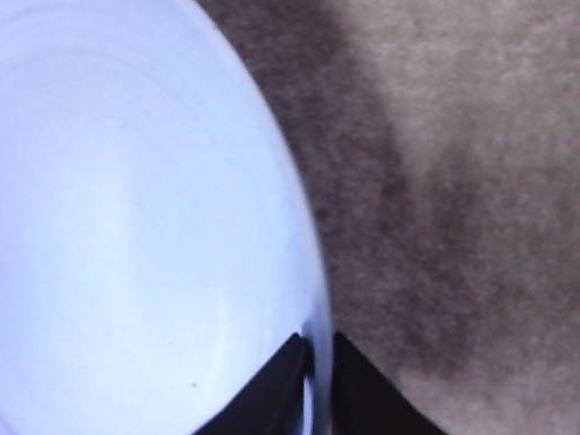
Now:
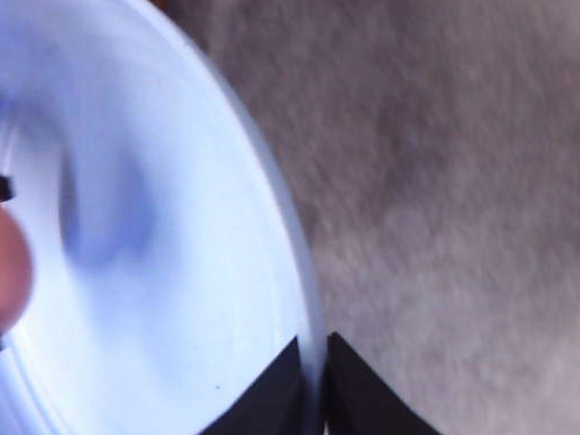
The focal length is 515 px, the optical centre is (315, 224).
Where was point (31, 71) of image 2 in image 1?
out of view
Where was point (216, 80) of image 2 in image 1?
moved
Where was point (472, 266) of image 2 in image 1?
hidden
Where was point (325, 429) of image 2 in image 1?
on the gripper
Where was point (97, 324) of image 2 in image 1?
out of view
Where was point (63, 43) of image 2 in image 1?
out of view
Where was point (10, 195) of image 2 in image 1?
out of view
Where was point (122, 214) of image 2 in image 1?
out of view
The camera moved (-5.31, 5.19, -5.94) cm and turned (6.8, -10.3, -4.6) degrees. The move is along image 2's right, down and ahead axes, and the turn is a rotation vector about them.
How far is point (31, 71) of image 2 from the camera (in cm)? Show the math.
In image 1: out of view, so can't triangulate
Depth by eye ≈ 17.3 cm
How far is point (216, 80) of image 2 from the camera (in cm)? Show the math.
In image 1: it moved, so can't triangulate
Depth by eye ≈ 9.9 cm
